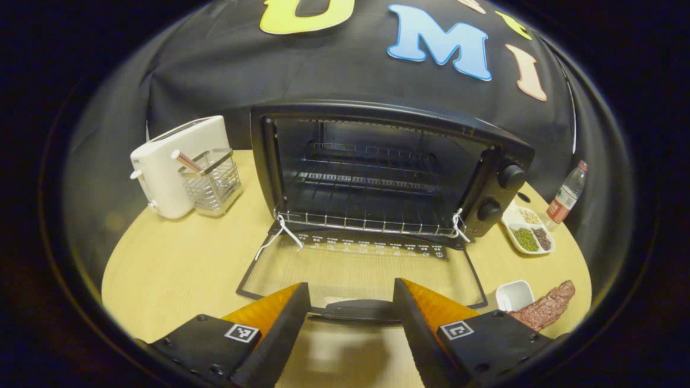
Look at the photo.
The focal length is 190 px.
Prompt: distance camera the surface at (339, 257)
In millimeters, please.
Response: approx. 239 millimeters

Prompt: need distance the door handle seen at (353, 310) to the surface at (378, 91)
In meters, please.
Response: approx. 0.54 meters

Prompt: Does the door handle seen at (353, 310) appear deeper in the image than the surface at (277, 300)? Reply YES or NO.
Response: YES

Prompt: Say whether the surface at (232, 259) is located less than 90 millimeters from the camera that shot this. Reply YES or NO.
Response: NO

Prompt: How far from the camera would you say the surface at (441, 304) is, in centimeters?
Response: approx. 9 centimeters

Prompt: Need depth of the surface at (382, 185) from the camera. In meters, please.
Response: approx. 0.32 meters

